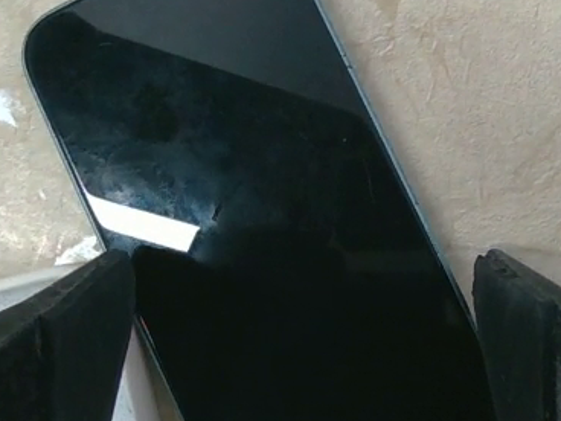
Checking: how far is the surface at (x=499, y=324) from my camera right now, in inches?
5.0 inches

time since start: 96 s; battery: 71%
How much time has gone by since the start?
It has been 96 seconds since the start.

Camera-wise, the surface at (x=243, y=12) or the surface at (x=35, y=418), which is closer?
the surface at (x=35, y=418)

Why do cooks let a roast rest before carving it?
Resting lets the juices settle back through the meat, so less runs out when it is cut.

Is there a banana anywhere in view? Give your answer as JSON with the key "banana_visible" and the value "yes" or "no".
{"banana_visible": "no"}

I'd like the distance from the camera to the black phone near (x=261, y=200). Give it in inches.
6.3 inches

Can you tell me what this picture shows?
A dark, glossy, phone-like device with rounded corners lies on a beige, slightly textured surface, with black gripper fingers at both sides and part of a white object at the lower left.

I'm trying to figure out if the surface at (x=557, y=299) or the surface at (x=473, y=177) is closer to the camera. Which?
the surface at (x=557, y=299)

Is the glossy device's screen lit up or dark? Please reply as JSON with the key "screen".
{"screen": "dark"}

